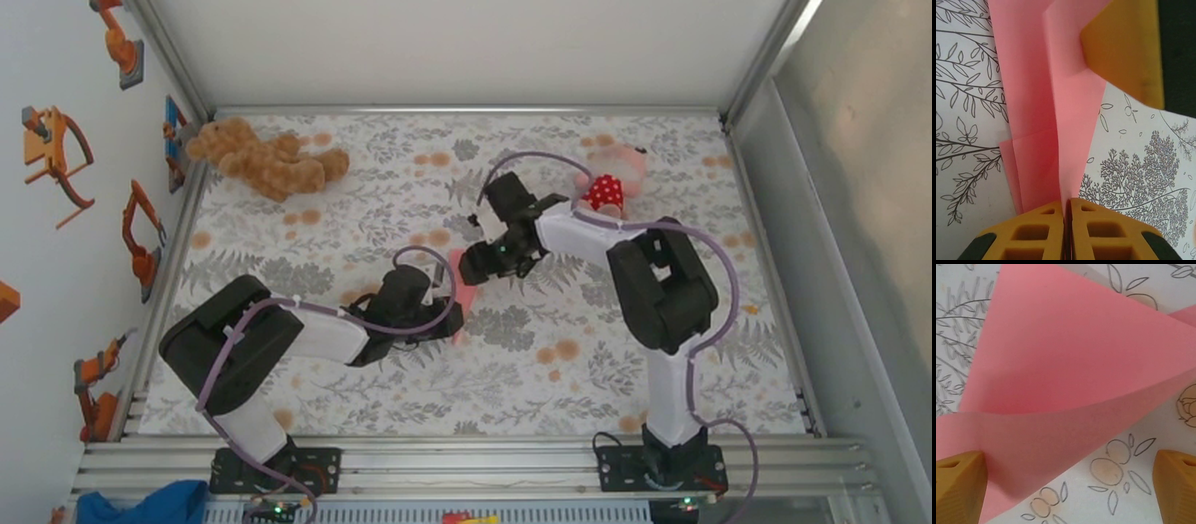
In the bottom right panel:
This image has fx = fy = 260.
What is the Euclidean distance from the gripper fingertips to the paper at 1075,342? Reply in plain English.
From the end effector fingertips to the paper at 1075,342 it is 43 mm.
